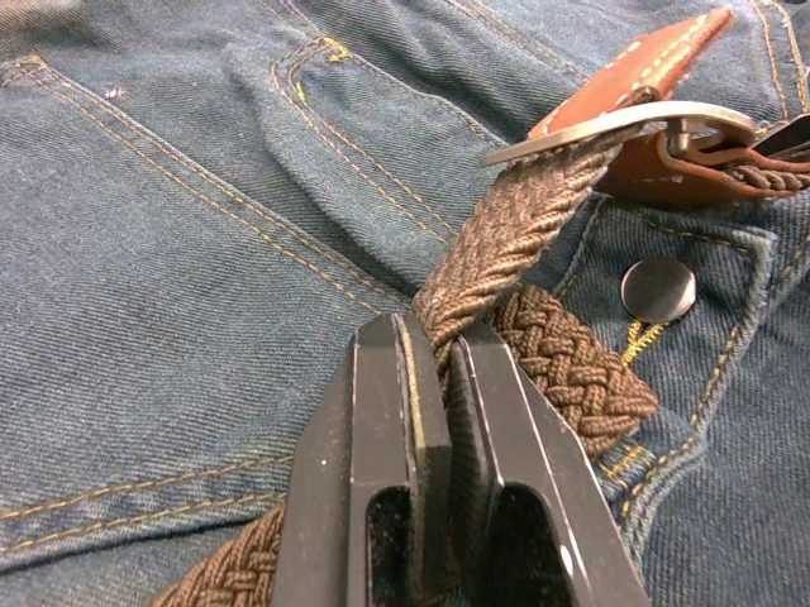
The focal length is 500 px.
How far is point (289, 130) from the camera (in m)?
0.154
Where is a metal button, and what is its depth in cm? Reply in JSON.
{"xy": [657, 287], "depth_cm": 10.8}
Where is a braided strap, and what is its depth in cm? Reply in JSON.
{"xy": [506, 235], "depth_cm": 8.3}
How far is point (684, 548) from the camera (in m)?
0.085
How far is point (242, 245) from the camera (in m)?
0.127
